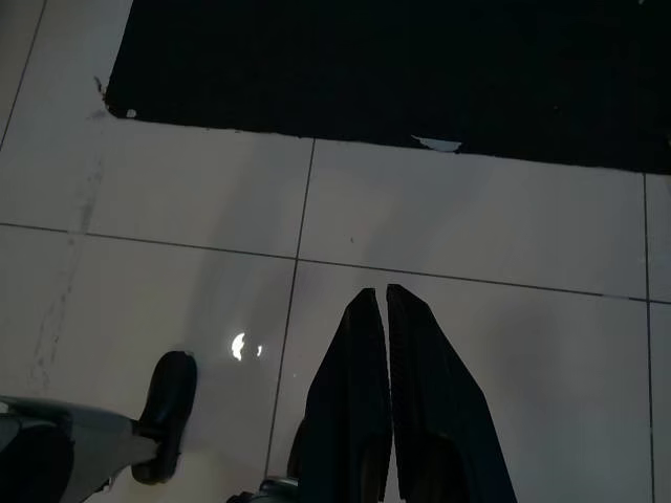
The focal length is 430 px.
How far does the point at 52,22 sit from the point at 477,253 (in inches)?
36.57

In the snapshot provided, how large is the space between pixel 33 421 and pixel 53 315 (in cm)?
40.8

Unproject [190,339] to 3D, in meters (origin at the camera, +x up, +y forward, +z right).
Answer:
(-0.145, 0.681, -0.234)

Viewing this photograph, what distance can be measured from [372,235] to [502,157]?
0.264 metres

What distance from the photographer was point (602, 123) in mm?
733

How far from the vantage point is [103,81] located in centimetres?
79.6

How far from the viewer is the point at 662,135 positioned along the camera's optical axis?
0.721 metres

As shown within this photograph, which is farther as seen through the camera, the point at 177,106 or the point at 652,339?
the point at 177,106

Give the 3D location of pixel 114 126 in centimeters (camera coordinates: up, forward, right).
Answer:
(22.6, 77.3, -40.6)

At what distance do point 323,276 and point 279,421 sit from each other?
9.23 inches

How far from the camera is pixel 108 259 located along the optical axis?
0.716 m

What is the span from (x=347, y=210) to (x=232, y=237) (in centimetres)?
20.0

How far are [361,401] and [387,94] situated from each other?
75.5 cm

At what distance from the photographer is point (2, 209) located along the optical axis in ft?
2.454

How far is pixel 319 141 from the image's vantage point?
745 mm

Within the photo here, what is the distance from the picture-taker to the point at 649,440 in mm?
616

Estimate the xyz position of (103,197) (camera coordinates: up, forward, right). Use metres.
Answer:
(0.091, 0.742, -0.410)

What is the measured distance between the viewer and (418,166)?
2.396 feet

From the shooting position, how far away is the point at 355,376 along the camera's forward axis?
2.95 inches
